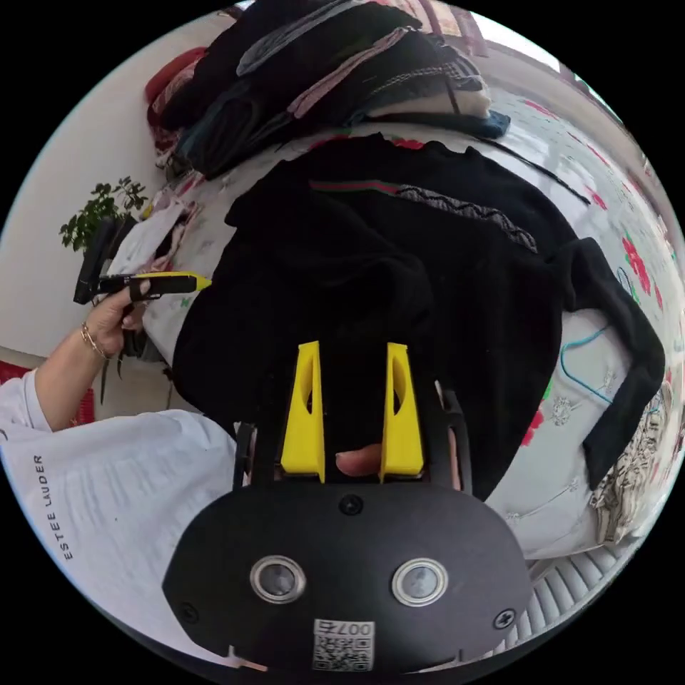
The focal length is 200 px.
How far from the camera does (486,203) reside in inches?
7.66

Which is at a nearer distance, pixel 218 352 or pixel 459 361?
pixel 459 361

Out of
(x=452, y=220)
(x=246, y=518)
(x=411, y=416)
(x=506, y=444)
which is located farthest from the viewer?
(x=452, y=220)

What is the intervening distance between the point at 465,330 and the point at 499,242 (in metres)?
0.132

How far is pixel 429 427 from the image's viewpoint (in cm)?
6.8

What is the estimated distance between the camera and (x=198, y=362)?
0.298 metres

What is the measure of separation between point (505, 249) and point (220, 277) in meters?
0.440

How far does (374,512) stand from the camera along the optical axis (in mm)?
41

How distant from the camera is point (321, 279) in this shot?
8.93 inches

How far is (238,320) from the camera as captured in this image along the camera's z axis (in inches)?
10.89

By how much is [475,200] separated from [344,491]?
0.355 metres

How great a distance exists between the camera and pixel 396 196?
239mm

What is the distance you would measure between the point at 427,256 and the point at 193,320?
402 millimetres

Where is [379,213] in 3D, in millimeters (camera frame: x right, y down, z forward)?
(56, -187, 239)

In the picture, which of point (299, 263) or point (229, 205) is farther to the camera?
point (229, 205)

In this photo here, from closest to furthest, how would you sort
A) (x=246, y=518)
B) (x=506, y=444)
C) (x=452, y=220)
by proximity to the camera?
1. (x=246, y=518)
2. (x=506, y=444)
3. (x=452, y=220)

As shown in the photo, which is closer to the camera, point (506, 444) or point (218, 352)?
point (506, 444)

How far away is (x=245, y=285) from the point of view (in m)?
0.285

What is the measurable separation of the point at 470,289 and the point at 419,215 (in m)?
0.124

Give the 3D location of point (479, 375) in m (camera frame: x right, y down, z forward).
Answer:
(0.145, 0.028, 0.178)

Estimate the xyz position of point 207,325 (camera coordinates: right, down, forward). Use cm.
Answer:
(-22.7, -3.9, 30.0)

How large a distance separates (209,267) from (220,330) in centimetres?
18.7

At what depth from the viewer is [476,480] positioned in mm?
159
